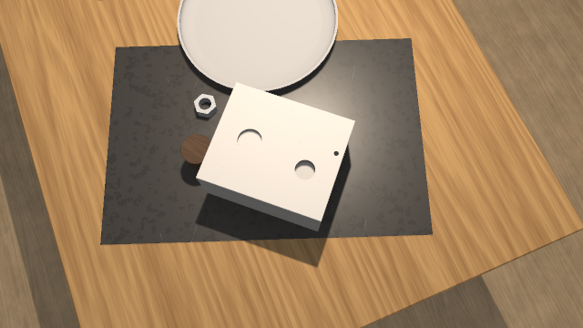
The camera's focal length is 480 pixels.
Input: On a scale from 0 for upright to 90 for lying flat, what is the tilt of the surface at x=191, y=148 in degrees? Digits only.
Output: 90
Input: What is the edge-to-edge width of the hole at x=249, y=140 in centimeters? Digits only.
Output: 3
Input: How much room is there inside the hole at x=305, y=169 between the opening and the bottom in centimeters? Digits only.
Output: 1
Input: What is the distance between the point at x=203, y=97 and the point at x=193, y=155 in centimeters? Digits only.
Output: 9
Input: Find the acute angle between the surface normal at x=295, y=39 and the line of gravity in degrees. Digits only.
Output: 0
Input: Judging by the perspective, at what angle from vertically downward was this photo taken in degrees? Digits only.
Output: 16
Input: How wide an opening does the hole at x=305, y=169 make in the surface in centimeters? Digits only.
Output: 2
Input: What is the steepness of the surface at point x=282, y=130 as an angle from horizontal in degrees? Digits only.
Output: 0
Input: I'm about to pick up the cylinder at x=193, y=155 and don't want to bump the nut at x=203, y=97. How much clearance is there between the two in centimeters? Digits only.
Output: 4
